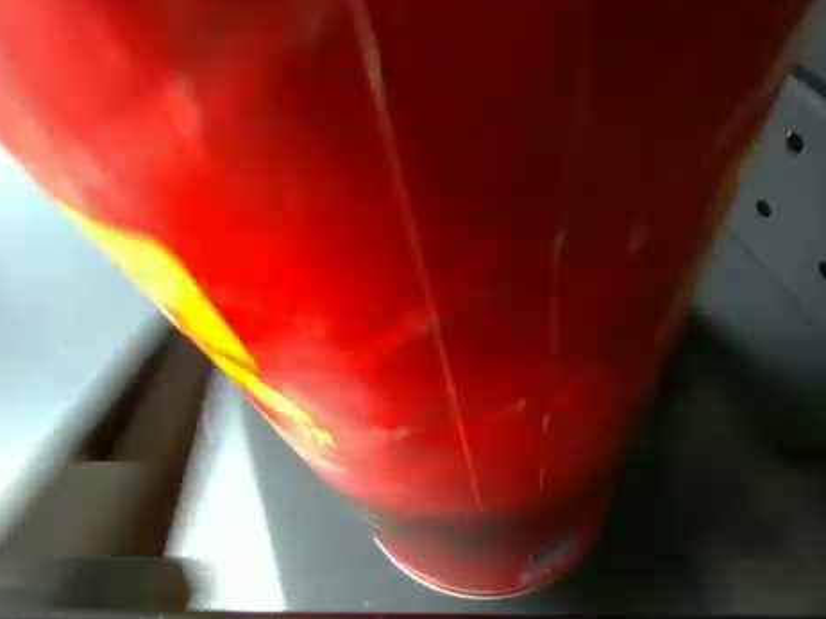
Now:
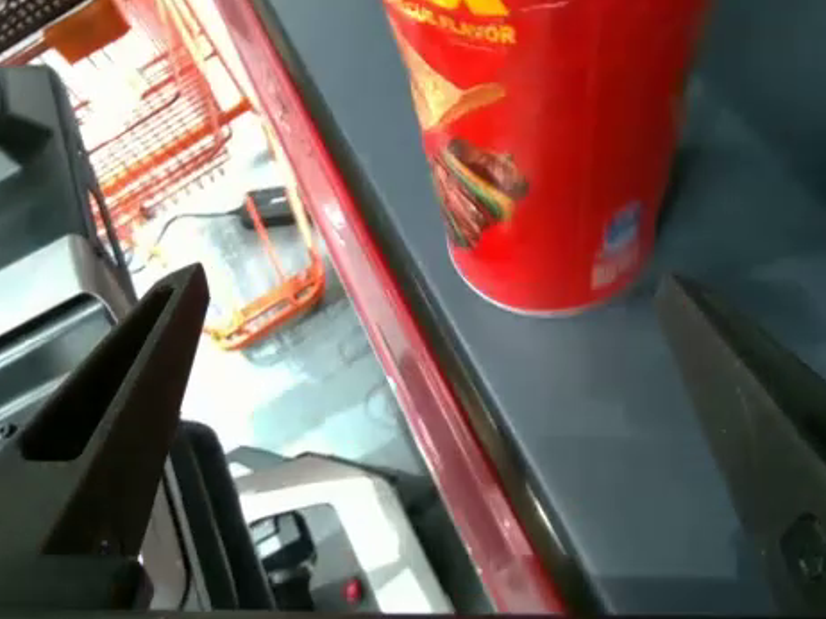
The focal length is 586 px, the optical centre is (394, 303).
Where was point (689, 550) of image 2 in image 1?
out of view
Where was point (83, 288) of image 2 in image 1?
out of view
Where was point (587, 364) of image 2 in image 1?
out of view
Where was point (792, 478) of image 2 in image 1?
on the gripper
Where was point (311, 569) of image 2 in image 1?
out of view
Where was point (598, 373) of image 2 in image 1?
out of view
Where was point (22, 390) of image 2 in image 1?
out of view
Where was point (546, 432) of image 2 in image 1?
out of view
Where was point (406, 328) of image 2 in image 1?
out of view
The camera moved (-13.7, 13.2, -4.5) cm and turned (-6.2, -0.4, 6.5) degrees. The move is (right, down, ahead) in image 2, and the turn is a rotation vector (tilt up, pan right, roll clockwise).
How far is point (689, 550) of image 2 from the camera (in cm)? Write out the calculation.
Same point in image 1: out of view, so can't triangulate
Estimated depth ≈ 15.7 cm
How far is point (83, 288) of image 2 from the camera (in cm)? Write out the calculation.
Same point in image 1: out of view, so can't triangulate
Estimated depth ≈ 34.7 cm
